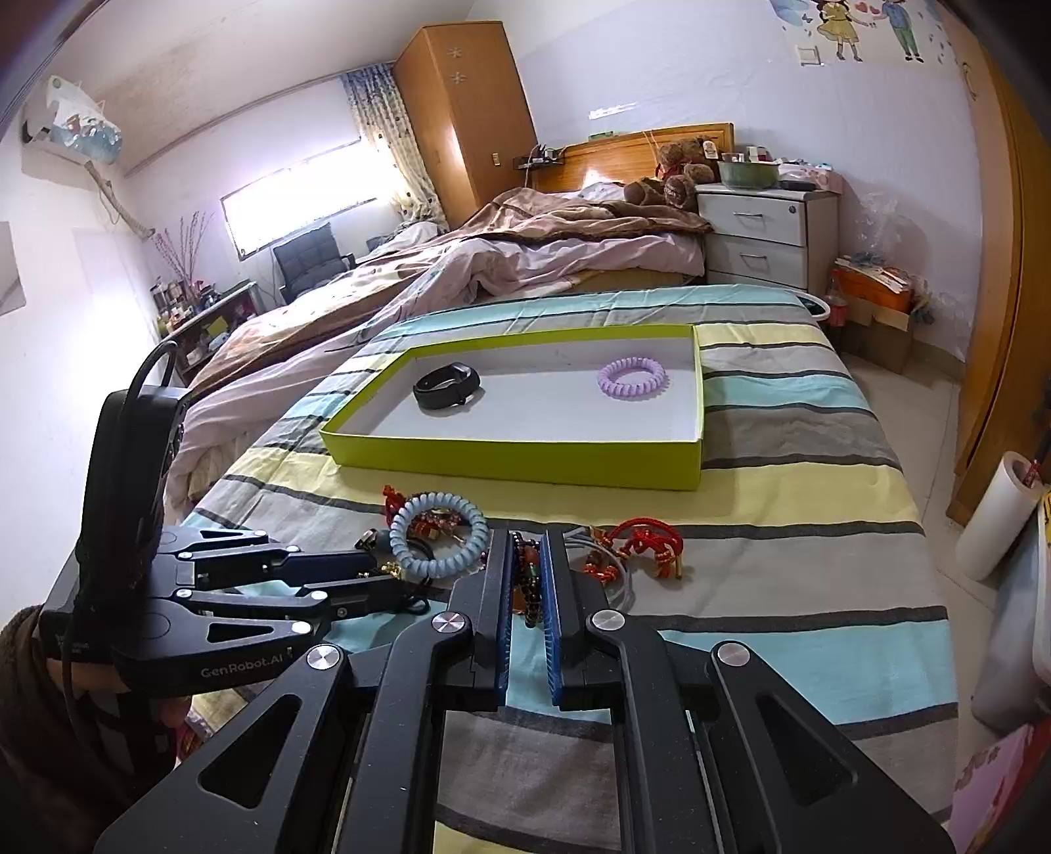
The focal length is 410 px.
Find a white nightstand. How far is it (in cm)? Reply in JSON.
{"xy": [772, 235], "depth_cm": 93.9}
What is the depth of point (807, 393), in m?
0.238
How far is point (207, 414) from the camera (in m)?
0.663
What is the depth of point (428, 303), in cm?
84.5
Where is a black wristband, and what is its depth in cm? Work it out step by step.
Pixel: (458, 383)
Opposite edges: (417, 402), (477, 372)
Apparent span = √((477 - 417)² + (402 - 372)²) = 67 px
Real span ≈ 5.8 cm
Depth = focal length · real span / apparent span = 410 · 5.8 / 67 = 35.5 cm
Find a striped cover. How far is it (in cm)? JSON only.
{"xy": [805, 558], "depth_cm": 15.1}
